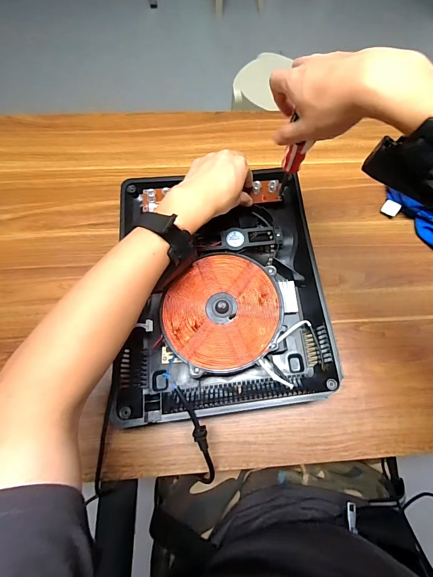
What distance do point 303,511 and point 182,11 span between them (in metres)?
2.493

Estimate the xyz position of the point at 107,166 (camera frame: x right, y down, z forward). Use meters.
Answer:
(-0.189, -0.216, 0.585)

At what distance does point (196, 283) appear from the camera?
452 mm

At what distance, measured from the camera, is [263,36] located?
1.997m

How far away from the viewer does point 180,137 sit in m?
0.596

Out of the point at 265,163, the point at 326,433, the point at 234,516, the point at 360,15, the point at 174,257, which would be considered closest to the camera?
the point at 174,257

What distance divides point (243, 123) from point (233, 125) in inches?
0.75

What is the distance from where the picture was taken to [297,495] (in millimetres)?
524

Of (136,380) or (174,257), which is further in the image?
(136,380)

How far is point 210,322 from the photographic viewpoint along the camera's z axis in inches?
17.12

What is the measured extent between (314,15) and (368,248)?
7.350 feet

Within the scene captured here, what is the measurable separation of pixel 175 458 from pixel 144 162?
1.535 feet

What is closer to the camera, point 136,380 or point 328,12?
point 136,380

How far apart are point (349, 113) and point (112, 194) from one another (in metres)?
0.438

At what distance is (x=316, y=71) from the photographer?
0.829 feet

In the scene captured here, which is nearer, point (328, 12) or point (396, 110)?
point (396, 110)

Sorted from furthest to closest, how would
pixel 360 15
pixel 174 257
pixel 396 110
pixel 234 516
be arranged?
pixel 360 15 → pixel 234 516 → pixel 174 257 → pixel 396 110

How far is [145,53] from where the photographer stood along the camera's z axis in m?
2.028

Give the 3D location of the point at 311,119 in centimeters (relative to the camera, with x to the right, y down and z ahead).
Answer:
(8.2, -14.7, 26.5)

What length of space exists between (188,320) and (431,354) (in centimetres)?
34.9

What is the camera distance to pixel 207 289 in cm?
44.7

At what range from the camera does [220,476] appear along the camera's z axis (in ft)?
1.747

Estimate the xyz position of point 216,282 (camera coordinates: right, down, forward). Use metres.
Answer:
(0.002, -0.010, 0.450)
